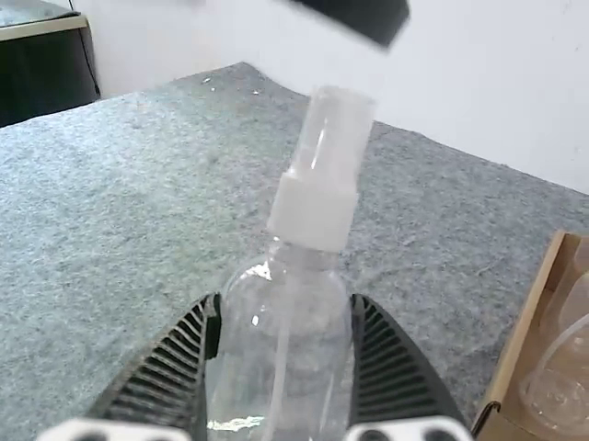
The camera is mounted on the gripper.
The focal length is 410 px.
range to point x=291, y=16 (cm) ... 58.7
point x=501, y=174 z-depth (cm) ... 43.7
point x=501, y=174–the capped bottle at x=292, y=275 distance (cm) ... 38.6
